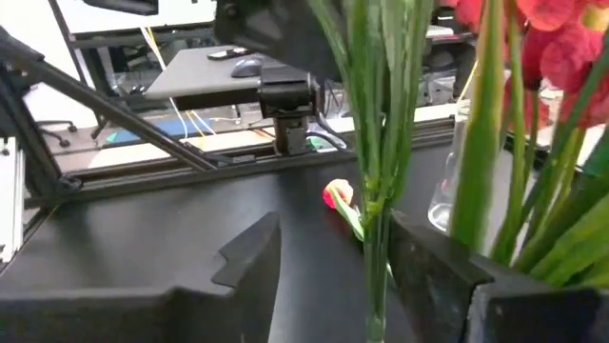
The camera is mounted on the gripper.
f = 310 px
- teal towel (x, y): not in frame
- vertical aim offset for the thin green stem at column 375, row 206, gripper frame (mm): up 11
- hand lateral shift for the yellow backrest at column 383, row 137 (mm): not in frame
